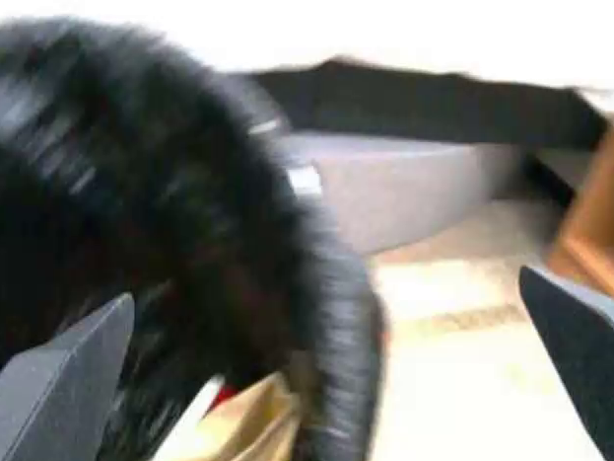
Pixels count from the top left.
Is distance camera to the spot at pixel (x=116, y=44) smaller than 30 centimeters? -> Yes
Report the depth value at the spot at pixel (x=513, y=35). -> 78.5 centimeters
The spot at pixel (x=114, y=331) to the spot at pixel (x=115, y=154), how far? -> 17.1 centimeters
How far does the spot at pixel (x=115, y=154) lie from the point of view of this shot? -> 27.0 centimeters
distance the spot at pixel (x=336, y=334) and the spot at pixel (x=559, y=212) -> 139.7 centimeters
